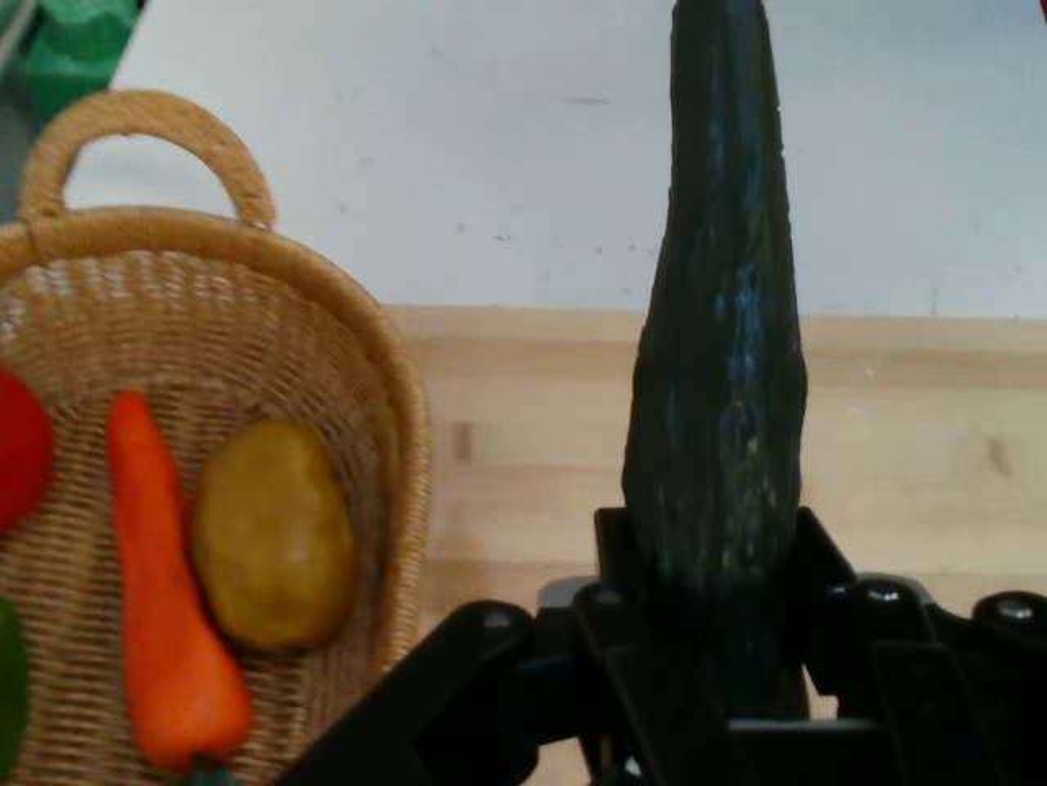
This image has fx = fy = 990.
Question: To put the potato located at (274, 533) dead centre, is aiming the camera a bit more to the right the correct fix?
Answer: No

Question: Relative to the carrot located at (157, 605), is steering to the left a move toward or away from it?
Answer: Toward

